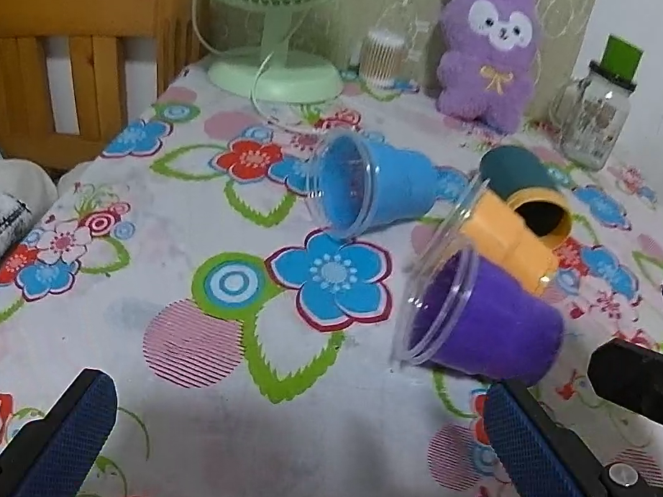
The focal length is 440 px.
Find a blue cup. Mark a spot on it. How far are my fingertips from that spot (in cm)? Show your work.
Where the fingertips would meet: at (295, 360), depth ≈ 13.1 cm
Blue cup: at (366, 184), depth ≈ 29.5 cm
Forward = object depth − fingertip depth = 29.5 − 13.1 = 16.4 cm
Right of the fingertips ≈ 4.8 cm
Down from the fingertips ≈ -7.6 cm
Total distance = √(forward² + right² + down²) = √(16.4² + 4.8² + (-7.6)²) = 18.7 cm
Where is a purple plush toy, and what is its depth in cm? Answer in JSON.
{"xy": [490, 28], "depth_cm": 47.5}
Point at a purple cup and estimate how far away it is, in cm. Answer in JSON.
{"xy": [470, 321], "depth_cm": 20.3}
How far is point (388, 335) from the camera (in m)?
0.260
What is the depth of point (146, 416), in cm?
20.0
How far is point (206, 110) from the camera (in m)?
0.457
